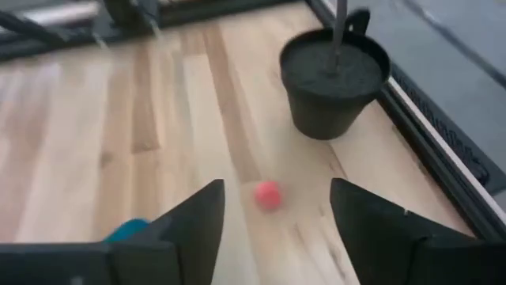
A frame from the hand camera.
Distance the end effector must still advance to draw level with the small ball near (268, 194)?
6.2 inches
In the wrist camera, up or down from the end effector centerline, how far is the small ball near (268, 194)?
down 4.0 inches
